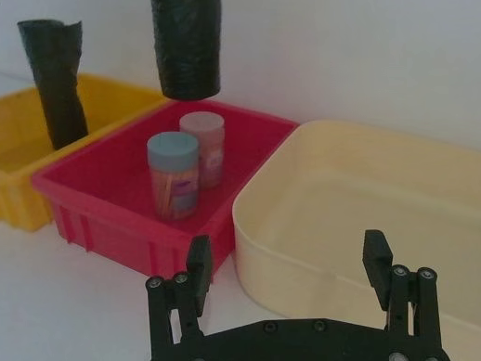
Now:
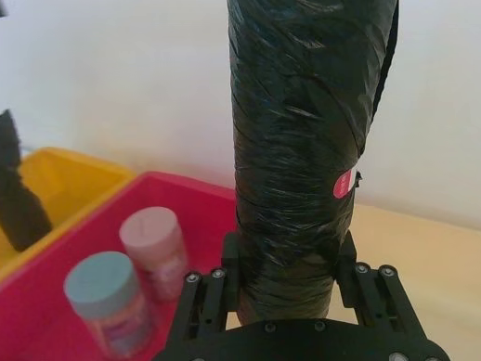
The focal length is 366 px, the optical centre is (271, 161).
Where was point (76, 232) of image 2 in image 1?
[136, 125]
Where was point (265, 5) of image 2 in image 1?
moved
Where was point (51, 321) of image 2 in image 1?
[112, 192]
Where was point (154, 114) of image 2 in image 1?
hidden
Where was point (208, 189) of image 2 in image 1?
[233, 113]
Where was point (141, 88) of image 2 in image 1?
hidden
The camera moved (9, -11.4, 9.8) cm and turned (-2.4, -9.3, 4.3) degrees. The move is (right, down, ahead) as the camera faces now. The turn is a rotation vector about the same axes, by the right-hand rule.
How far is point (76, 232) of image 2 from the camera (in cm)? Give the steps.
Same point in image 1: (136, 125)
Lens distortion: small
Without the rotation = (136, 125) rotated by (2.4, 9.3, -4.3) degrees = (197, 119)
Parallax in x = 197 - 76 = 121 px
Pixels from centre = 197 - 271 = -74 px
Depth = (focal length * move right - pixels from centre * move ahead) / parallax = (366 * 9 - (-74) * 9.8) / 121 = (3294 - (-725.2)) / 121 = 4019.2 / 121 = 33.2 cm
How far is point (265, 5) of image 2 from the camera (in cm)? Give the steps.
Same point in image 1: it moved, so can't triangulate
Depth by eye: about 9.1 cm
